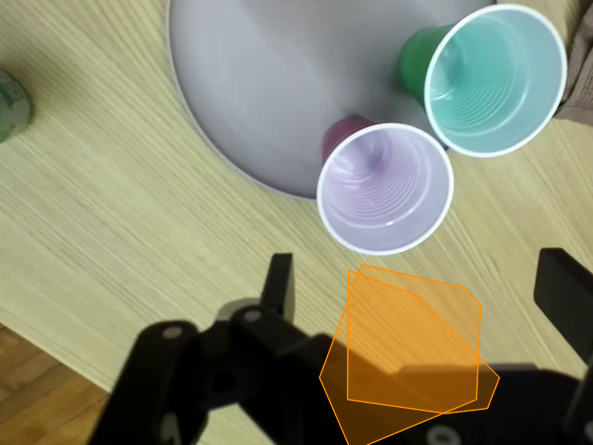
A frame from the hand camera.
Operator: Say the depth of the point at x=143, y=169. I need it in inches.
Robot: 16.0
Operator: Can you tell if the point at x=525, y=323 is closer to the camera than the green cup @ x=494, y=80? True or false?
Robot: false
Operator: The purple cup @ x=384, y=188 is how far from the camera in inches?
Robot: 14.6
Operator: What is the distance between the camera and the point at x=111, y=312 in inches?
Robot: 18.4
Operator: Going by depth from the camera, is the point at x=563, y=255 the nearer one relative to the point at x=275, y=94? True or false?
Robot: true
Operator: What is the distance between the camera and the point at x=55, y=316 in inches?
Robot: 18.2
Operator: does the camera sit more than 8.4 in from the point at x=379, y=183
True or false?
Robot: true
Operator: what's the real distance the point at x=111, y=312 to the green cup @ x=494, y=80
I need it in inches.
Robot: 16.1
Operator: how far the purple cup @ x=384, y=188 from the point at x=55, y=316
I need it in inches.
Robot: 13.5
